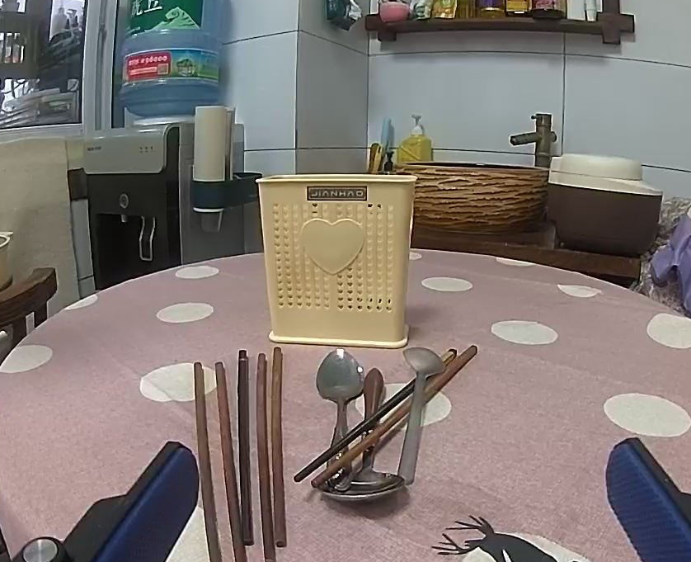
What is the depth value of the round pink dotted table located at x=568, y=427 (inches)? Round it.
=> 12 inches
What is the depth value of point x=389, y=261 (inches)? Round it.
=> 18 inches
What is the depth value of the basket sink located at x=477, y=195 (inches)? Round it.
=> 40 inches
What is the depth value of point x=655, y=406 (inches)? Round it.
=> 13 inches
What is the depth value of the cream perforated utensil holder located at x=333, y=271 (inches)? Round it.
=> 18 inches
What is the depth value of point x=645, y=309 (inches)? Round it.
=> 22 inches
